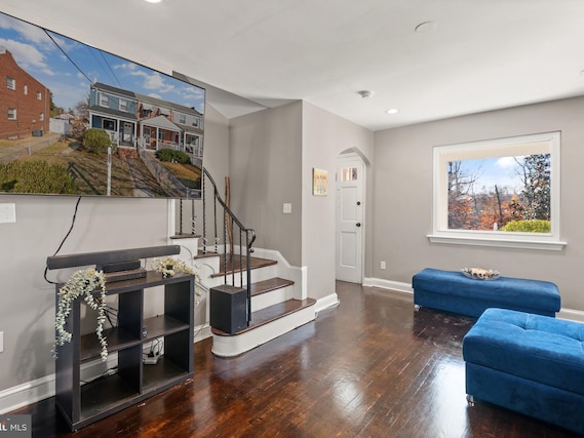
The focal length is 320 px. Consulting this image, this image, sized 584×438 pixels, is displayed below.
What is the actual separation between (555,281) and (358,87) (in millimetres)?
3178

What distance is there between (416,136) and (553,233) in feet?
6.86

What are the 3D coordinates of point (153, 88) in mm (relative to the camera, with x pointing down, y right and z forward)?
(-1017, -1083, 2464)

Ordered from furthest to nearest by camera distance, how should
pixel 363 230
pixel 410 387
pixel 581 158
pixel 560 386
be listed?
1. pixel 363 230
2. pixel 581 158
3. pixel 410 387
4. pixel 560 386

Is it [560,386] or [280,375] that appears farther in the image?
[280,375]

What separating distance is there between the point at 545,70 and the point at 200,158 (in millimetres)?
3225

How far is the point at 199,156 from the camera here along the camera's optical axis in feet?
9.21

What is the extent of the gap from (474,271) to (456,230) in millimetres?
824

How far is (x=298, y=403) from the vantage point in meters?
2.09

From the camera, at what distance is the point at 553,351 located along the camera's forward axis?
1.91m

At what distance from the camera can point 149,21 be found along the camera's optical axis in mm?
2133

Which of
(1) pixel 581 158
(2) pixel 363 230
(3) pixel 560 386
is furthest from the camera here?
(2) pixel 363 230

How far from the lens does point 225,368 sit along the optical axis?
8.32 feet

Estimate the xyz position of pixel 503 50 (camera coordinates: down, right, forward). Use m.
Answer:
(-1.34, 1.69, 2.56)

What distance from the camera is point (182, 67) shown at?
2832mm

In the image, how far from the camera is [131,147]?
2355mm

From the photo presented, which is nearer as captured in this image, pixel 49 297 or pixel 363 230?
pixel 49 297

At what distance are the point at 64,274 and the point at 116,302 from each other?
423 millimetres

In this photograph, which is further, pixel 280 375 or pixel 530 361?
pixel 280 375

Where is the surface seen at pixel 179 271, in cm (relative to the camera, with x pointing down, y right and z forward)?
(40, -86, 239)

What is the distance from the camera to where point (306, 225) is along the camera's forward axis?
12.5 ft

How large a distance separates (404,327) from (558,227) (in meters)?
2.16

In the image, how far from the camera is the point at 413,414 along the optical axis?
1986 mm
